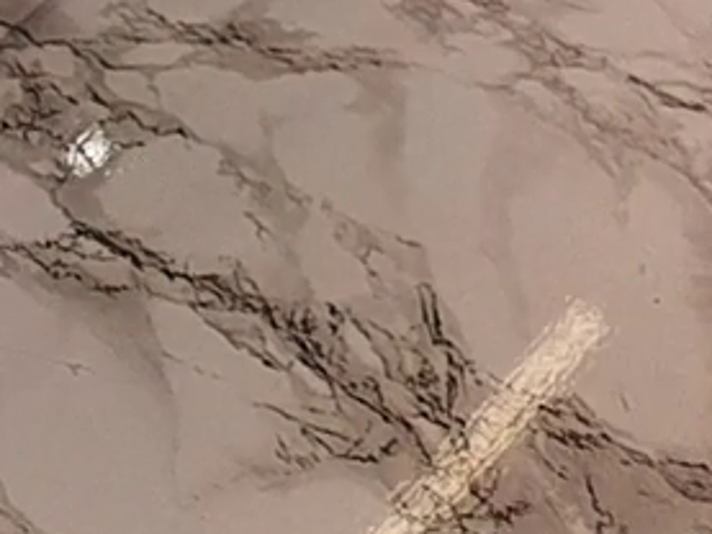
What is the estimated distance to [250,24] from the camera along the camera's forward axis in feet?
1.097

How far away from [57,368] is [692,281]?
21.0 cm

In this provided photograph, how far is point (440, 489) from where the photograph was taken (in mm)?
257

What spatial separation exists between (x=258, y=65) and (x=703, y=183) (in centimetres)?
16.7

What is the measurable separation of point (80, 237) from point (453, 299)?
132 mm

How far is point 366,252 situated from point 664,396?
0.348ft

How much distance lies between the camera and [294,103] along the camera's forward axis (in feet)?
1.039

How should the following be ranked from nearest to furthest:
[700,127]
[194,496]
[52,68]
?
1. [194,496]
2. [700,127]
3. [52,68]

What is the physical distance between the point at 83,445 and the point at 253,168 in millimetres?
112

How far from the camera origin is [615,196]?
287 mm

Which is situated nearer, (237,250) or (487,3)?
(237,250)

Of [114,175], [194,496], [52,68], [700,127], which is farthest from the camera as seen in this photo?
[52,68]

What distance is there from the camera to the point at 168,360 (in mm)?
283

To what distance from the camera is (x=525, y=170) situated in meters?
0.295

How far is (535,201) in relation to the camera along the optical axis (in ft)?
0.953

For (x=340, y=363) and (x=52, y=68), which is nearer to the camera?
(x=340, y=363)

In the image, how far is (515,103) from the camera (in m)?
0.306

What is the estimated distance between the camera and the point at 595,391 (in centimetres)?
26.3

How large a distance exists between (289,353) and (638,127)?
142mm

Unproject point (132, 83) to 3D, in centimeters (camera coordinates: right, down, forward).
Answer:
(-8.6, -7.1, 33.0)

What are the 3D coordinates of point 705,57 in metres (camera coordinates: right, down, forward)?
(0.130, -0.073, 0.304)

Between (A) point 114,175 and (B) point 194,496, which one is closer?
(B) point 194,496

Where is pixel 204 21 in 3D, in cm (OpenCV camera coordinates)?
(-5.9, -9.7, 33.8)
